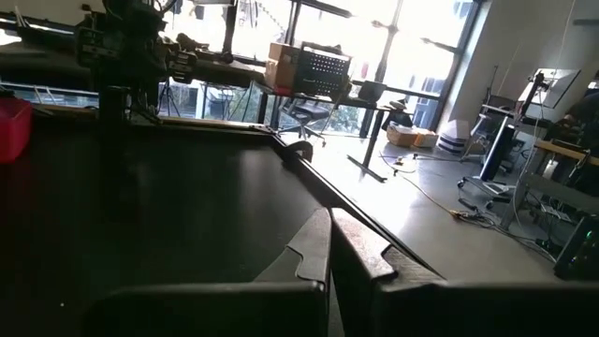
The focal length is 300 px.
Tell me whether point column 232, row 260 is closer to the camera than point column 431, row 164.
yes

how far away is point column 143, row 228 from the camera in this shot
0.36 metres

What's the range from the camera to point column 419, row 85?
4.78 metres

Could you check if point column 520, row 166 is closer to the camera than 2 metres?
no

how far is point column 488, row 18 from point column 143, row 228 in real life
5.59 metres

